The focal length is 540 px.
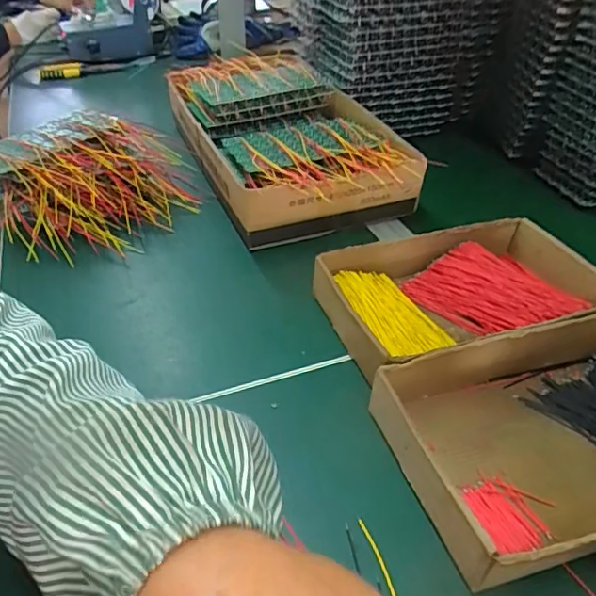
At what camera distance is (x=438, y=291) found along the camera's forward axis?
51.6 cm

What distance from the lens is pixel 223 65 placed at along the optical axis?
82.9 centimetres

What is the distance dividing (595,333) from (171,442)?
376 millimetres

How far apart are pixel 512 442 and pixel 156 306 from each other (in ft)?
1.077

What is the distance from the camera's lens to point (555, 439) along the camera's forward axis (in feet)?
1.299

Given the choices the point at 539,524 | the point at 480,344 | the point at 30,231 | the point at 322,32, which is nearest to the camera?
the point at 539,524

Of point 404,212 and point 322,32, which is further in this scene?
point 322,32

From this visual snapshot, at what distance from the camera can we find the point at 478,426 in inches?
15.77

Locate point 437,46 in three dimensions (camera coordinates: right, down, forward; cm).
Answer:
(19.2, -34.8, 77.3)

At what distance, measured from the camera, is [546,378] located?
0.441 m

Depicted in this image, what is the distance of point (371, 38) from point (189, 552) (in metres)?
0.720

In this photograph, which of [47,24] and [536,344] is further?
[47,24]

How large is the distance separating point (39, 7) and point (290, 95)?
0.902m

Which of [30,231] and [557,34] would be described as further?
[557,34]

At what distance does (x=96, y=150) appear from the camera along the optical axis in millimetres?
647

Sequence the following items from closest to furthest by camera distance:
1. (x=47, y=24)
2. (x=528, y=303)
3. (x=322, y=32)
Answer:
1. (x=528, y=303)
2. (x=322, y=32)
3. (x=47, y=24)

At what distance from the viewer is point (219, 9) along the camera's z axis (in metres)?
1.213

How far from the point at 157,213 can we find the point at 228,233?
98mm

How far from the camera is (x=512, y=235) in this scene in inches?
22.24

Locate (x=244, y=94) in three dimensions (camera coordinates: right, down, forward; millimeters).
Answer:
(-74, -276, 741)

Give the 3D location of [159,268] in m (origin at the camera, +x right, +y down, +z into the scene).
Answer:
(-0.146, -0.031, 0.565)

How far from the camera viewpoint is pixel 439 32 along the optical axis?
2.484 ft

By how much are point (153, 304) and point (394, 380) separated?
0.250 metres
